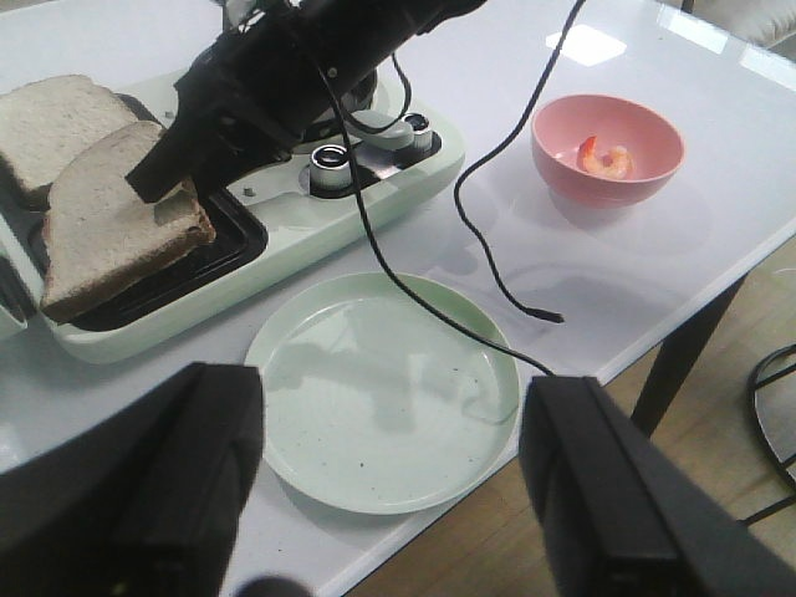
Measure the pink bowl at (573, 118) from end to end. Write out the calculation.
Real size ~ 13.5 cm
Opposite edges: (532, 151), (683, 151)
Size in pixels = 683 - 532 = 151 px
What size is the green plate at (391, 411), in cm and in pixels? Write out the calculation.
Real size ~ 17.8 cm
Opposite edges: (260, 329), (484, 476)
Size in pixels = sqrt((484 - 260)**2 + (476 - 329)**2) = 268 px
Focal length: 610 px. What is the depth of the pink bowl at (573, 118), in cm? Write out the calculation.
Depth = focal length * real size / size in pixels = 610 * 13.5 / 151 = 54.5 cm
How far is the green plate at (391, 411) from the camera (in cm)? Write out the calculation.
Depth = focal length * real size / size in pixels = 610 * 17.8 / 268 = 40.5 cm
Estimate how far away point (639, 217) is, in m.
0.563
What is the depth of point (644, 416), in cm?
122.7
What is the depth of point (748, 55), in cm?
78.8
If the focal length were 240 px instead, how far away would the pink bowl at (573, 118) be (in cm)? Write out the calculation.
Depth = focal length * real size / size in pixels = 240 * 13.5 / 151 = 21.5 cm
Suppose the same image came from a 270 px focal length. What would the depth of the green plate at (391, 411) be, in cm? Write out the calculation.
Depth = focal length * real size / size in pixels = 270 * 17.8 / 268 = 17.9 cm
